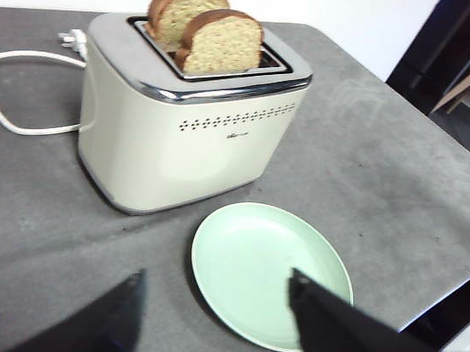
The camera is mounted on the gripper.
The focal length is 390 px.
**How far to the side of the end effector does the plate at column 269, row 272 lie in centimeters? Answer in JSON. Use signs: + is left.**
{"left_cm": -6.2}

**The toaster at column 185, row 125, relative to the gripper: left side or right side? Answer in JSON.**
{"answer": "left"}

**Give the end-effector-frame move to the bread at column 225, row 43, all three parts. In centimeters, please. Answer in JSON. Use signs: + is left and down and forward.**
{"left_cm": -0.7, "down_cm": -8.4, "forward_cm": 31.8}

